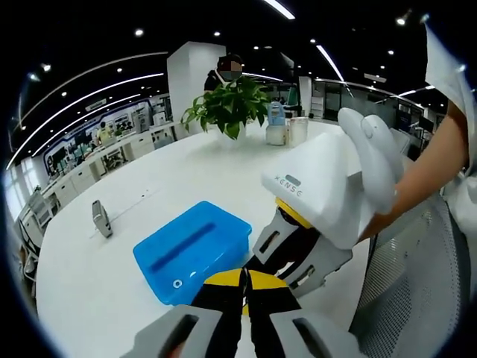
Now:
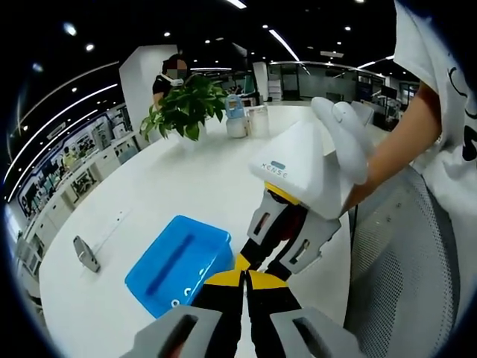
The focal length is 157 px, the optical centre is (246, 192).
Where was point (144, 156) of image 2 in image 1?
[180, 145]
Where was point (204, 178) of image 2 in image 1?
[236, 175]
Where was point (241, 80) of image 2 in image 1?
[285, 92]
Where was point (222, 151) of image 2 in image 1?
[258, 154]
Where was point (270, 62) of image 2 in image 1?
[316, 78]
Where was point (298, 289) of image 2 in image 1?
[305, 297]
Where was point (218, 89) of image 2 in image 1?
[263, 93]
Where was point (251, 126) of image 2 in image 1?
[290, 135]
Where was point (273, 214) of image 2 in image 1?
moved
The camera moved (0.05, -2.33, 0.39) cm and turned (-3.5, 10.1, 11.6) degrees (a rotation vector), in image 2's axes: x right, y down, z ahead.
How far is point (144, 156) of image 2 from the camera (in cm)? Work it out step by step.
Same point in image 1: (180, 145)
Lens distortion: too large to triangulate
Depth ≈ 77.7 cm
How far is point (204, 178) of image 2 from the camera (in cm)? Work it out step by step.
Same point in image 1: (236, 175)
Lens distortion: small
Corrected for the turn = (236, 175) rotated by (3.5, -10.1, -11.6) degrees = (203, 170)
Shift in y = 170 − 178 = -8 px, too small to triangulate
Depth ≈ 46.3 cm
